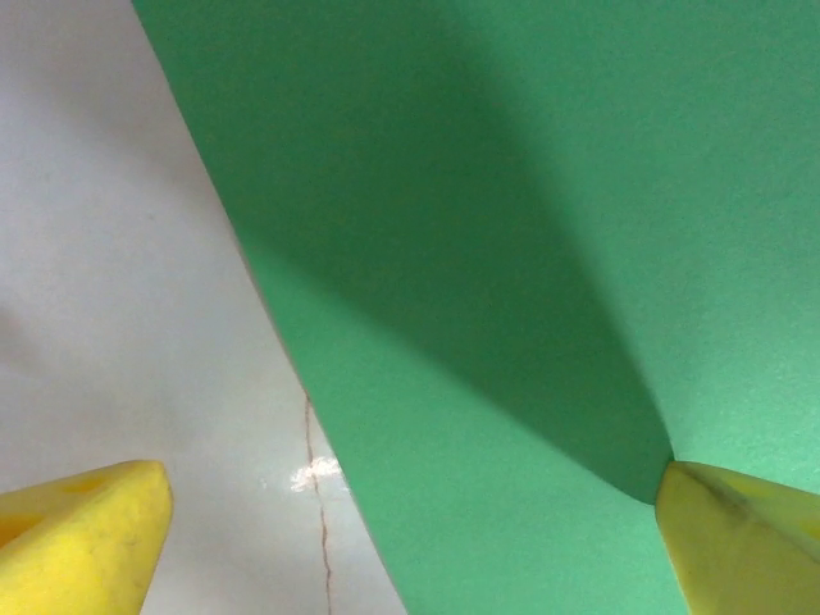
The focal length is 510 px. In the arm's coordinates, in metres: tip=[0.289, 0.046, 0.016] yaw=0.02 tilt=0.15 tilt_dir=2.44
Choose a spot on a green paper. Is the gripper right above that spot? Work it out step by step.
Green paper: pixel (528, 221)
Spot straight below the gripper: (416, 473)
Offset right in the picture ≈ 0.017 m
Offset up in the picture ≈ 0.050 m
Picture right, in the arm's axes = (cos(yaw), sin(yaw)) = (cos(0.02), sin(0.02)) = (1.000, 0.020)
Picture up, in the arm's axes = (-sin(yaw), cos(yaw)) = (-0.020, 1.000)
Move = offset right × picture right + offset up × picture up = 0.017 × (1.000, 0.020) + 0.050 × (-0.020, 1.000) = (0.016, 0.050) m
Target = tip + move = (0.289, 0.046) + (0.016, 0.050) = (0.305, 0.096) m
Distance to move = √(0.016² + 0.050²) = 0.052 m
Lined up (within 0.02 m)? 0.052 ≥ 0.02, so no
